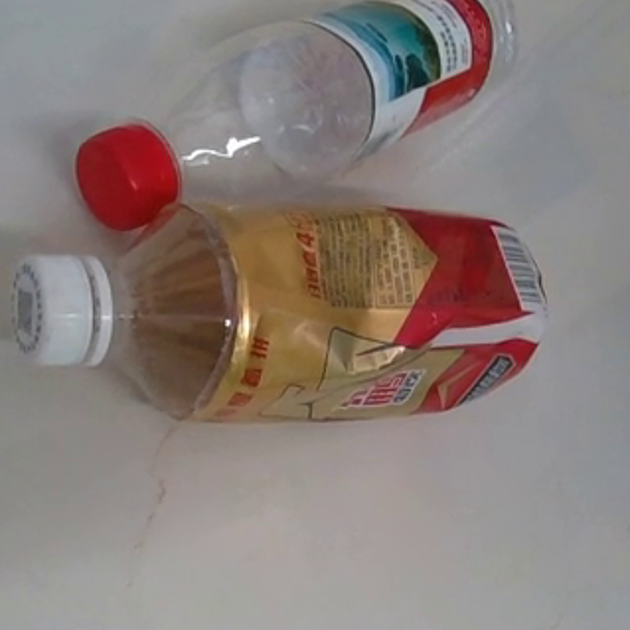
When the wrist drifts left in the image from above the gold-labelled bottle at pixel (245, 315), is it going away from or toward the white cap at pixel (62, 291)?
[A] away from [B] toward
[B]
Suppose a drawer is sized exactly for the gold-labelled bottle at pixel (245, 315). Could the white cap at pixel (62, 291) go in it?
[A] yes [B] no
[A]
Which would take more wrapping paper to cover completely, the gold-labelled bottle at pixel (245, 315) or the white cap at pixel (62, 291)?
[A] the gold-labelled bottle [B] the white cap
[A]
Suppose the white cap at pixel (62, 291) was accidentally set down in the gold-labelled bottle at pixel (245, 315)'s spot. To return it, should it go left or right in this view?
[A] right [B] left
[B]
